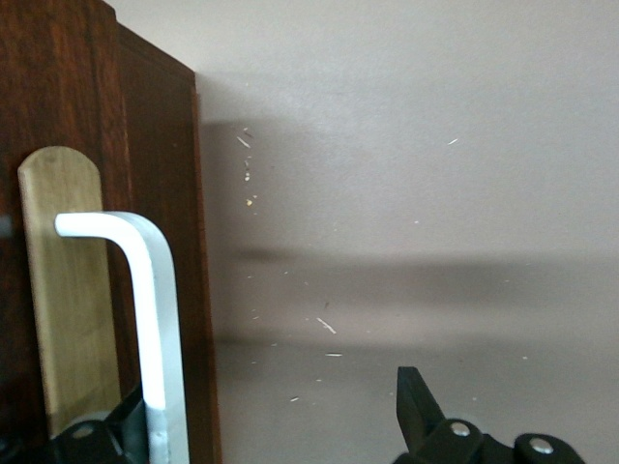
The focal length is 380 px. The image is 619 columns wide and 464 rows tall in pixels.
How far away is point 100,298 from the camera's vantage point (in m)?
0.14

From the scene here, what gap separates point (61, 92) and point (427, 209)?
0.20m

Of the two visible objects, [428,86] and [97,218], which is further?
[428,86]

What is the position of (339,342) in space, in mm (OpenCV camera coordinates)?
(20, 76, 267)

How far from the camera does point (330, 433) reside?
27.6 cm

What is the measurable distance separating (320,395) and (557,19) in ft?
0.94

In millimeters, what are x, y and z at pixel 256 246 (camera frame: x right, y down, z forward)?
(-40, 7, 268)

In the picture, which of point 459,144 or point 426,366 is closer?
point 459,144

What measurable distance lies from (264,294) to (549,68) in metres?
0.23

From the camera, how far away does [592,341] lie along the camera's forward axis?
9.43 inches

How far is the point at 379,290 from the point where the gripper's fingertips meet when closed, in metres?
0.11

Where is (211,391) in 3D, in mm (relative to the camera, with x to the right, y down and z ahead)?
(-75, 116, 276)

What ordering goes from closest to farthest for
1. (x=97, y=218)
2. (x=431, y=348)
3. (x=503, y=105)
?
1. (x=97, y=218)
2. (x=503, y=105)
3. (x=431, y=348)

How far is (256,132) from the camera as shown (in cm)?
25.8

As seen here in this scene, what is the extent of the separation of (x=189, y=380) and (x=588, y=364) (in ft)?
0.85

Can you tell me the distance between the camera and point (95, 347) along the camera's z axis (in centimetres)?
13.4

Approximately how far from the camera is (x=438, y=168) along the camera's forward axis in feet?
0.80

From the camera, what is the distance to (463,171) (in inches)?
9.45

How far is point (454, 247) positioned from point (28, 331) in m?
0.23

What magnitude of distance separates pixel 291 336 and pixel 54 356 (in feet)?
0.56

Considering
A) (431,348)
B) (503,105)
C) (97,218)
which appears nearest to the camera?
(97,218)

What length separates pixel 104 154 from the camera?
15.0 cm

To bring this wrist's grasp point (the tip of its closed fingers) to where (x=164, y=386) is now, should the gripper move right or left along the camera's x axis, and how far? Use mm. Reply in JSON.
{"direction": "left", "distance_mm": 36}

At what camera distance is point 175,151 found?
233 mm

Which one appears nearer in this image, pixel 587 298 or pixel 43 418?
pixel 43 418

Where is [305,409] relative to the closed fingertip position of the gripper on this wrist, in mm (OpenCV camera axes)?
(5, 66, 113)

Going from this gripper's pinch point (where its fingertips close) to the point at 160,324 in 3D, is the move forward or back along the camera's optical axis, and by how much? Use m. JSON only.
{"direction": "back", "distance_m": 0.048}
